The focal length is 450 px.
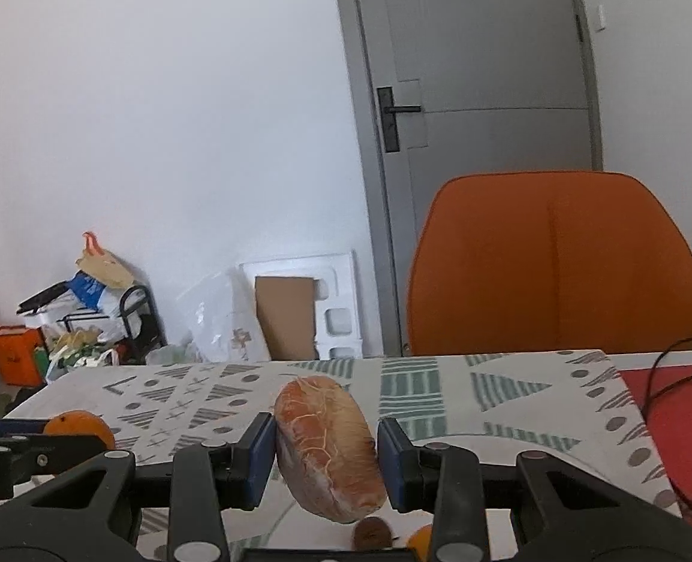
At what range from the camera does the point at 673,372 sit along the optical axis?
35.9cm

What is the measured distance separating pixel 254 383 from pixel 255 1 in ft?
5.12

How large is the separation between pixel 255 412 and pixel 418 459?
1.087 ft

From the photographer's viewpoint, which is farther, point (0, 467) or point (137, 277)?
point (137, 277)

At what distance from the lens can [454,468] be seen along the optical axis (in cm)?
8.4

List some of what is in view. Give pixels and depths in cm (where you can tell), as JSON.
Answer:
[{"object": "small orange fruit", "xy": [420, 535]}, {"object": "brown fruit", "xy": [371, 533], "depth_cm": 22.6}, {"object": "pink-orange peeled fruit segment", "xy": [329, 446], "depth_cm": 12.0}]

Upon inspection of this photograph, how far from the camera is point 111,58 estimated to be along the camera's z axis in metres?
1.58

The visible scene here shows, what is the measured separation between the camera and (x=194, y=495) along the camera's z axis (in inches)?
2.74

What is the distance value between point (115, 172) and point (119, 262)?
1.376 feet

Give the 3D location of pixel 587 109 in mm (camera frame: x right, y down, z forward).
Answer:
(873, -639, 1373)

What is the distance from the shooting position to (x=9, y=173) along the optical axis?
1827mm

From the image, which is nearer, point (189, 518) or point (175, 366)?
point (189, 518)

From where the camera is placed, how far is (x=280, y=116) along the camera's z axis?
5.180 ft

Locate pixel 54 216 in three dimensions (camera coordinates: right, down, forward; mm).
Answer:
(-1428, -349, 1864)

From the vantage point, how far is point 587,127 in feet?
4.57

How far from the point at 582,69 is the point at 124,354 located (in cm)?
213.9

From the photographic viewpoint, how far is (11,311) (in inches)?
83.31

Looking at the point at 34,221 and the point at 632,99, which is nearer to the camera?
the point at 632,99
